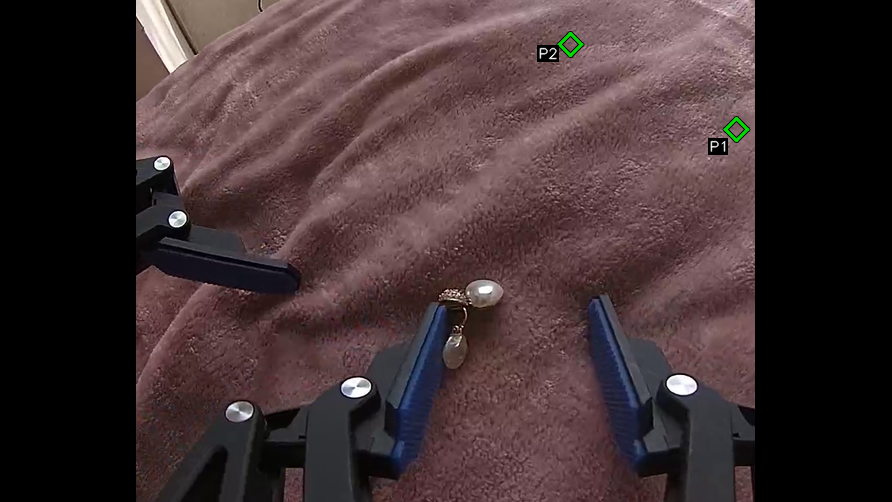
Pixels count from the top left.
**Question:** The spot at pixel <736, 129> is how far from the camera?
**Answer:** 12.0 centimeters.

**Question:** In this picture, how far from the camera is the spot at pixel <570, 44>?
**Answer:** 16.4 centimeters.

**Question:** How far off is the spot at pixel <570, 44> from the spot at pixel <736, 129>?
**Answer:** 8.7 centimeters.

